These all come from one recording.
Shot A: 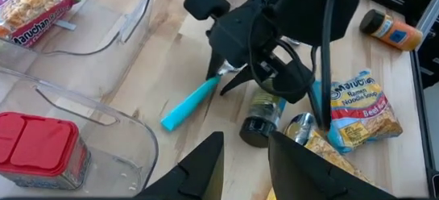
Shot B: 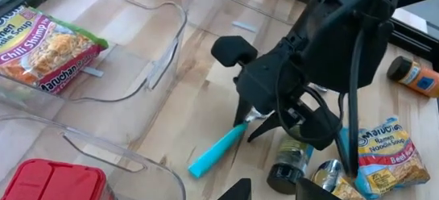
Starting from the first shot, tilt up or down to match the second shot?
up
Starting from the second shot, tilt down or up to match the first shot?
down
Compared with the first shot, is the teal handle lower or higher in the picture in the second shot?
lower
